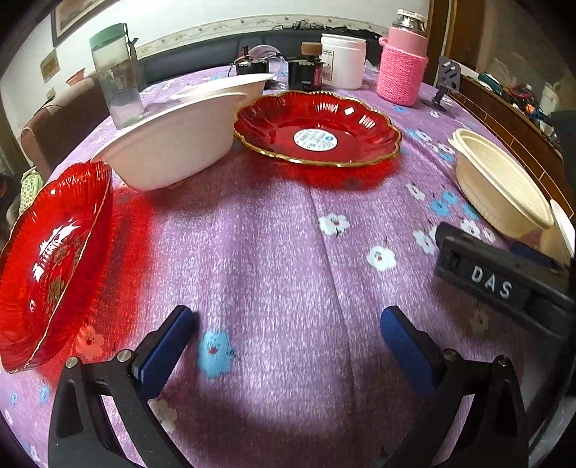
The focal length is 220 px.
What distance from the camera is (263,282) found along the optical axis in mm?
124

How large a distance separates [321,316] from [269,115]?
0.706ft

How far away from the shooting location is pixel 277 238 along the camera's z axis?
141 mm

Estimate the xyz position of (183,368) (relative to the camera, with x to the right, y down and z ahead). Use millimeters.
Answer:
(-55, 66, 93)

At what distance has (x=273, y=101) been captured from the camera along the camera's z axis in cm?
22.0

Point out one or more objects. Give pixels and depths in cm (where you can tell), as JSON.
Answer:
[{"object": "green lid", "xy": [108, 36]}, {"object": "white foam bowl", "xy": [169, 144], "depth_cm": 11.4}, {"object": "desk", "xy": [288, 252], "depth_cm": 13.5}]

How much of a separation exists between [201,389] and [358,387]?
8.0 cm

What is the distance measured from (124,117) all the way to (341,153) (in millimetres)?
378

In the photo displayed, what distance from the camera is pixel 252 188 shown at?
16.7 centimetres

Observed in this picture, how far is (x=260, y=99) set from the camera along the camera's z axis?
0.21 m

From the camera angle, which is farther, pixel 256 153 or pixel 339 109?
pixel 339 109

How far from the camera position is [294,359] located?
0.10 meters

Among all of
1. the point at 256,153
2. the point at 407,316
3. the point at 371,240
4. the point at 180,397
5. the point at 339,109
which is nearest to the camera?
the point at 180,397

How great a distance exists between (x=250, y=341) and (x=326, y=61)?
42.2cm

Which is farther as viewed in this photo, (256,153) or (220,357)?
(256,153)

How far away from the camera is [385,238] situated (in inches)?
5.56

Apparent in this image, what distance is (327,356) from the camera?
0.330ft

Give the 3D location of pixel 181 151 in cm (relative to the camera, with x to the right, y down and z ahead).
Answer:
(-6.9, -5.9, 12.3)
